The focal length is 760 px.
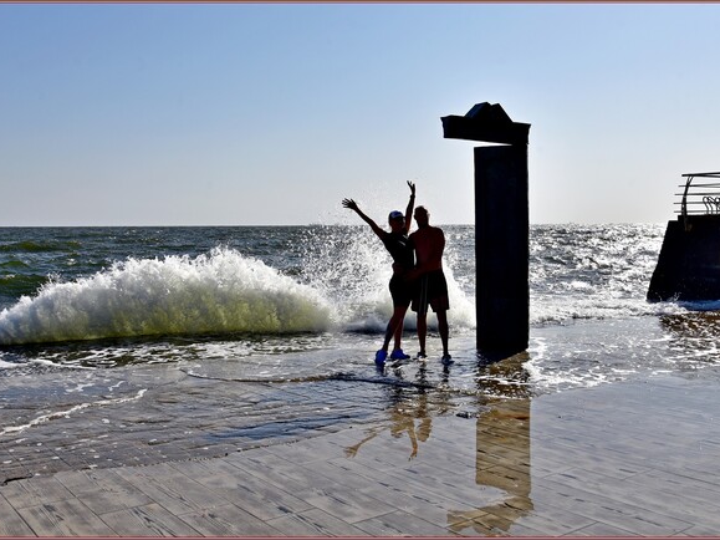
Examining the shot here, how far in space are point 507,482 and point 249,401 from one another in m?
3.05

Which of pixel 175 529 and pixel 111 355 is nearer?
pixel 175 529

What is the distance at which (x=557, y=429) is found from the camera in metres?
5.41

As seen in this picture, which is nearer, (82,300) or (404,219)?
(404,219)

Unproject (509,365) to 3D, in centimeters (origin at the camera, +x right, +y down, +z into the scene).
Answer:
(165, 105, 840)

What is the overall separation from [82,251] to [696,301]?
127 ft

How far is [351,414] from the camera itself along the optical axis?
603 centimetres

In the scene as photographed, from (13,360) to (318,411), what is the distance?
614cm

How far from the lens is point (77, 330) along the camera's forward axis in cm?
1355

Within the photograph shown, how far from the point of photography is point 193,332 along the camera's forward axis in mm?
13923

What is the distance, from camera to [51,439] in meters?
5.42

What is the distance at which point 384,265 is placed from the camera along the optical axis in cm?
2054

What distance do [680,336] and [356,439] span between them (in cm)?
749

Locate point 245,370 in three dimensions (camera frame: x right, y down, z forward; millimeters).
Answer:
(-1298, 1136, 8616)

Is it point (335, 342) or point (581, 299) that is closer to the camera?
point (335, 342)

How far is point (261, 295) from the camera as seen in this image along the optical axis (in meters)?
15.2

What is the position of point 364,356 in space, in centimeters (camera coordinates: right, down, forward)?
(6, 107, 943)

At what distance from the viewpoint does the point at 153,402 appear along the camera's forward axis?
6.76m

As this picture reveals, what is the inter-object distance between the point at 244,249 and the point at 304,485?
51207mm

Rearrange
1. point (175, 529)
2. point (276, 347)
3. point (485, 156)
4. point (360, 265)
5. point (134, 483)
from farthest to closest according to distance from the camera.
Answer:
point (360, 265) > point (276, 347) > point (485, 156) > point (134, 483) > point (175, 529)

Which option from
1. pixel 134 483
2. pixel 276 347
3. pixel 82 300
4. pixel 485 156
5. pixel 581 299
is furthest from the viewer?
pixel 581 299

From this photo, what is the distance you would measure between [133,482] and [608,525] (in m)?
2.55

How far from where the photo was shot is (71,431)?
5687 mm
